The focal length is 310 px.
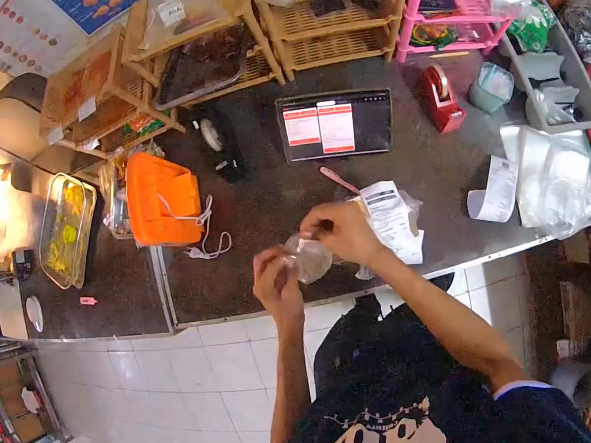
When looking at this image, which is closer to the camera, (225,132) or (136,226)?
(136,226)

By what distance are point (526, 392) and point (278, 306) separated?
0.377 metres

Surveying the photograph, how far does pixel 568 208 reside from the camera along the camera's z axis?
22.08 inches

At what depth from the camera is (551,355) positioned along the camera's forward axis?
107.8 centimetres

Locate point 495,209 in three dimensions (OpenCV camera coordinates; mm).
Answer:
(451, -28, 583)

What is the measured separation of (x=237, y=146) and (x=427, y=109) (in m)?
0.497

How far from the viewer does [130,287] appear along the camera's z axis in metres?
0.802

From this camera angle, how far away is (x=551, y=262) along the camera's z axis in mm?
1096

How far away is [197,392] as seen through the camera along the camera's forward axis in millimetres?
1623

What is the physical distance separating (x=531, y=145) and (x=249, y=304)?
853 millimetres

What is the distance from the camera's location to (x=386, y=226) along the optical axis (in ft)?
1.882

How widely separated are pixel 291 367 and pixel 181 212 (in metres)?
0.407

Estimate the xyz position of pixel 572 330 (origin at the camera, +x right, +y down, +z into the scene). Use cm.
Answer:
(141.5, 59.4, 101.2)

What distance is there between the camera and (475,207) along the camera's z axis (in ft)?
2.018

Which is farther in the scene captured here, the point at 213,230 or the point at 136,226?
the point at 213,230

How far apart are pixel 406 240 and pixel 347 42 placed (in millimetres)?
562

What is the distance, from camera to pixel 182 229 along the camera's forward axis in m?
0.677

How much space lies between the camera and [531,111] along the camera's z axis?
579 mm

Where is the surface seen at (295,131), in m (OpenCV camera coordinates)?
(-0.003, -0.208, 0.683)

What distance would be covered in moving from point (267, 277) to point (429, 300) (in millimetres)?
248
